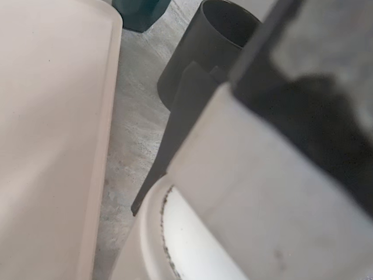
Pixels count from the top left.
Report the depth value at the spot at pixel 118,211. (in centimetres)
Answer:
24.0 cm, roughly.
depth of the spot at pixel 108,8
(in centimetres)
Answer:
Maybe 39.0 cm.
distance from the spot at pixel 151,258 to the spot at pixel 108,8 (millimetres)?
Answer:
My estimate is 361 mm.
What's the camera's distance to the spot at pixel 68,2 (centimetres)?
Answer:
About 36.4 cm from the camera.
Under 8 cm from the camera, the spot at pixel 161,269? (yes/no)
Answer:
No.
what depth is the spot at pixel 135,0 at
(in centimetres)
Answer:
36.7 cm.
